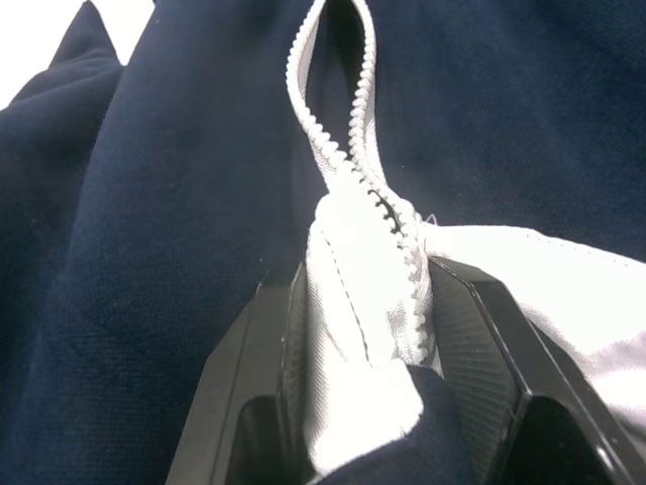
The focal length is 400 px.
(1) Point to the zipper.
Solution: (342, 156)
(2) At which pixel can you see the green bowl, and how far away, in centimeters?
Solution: No green bowl in view
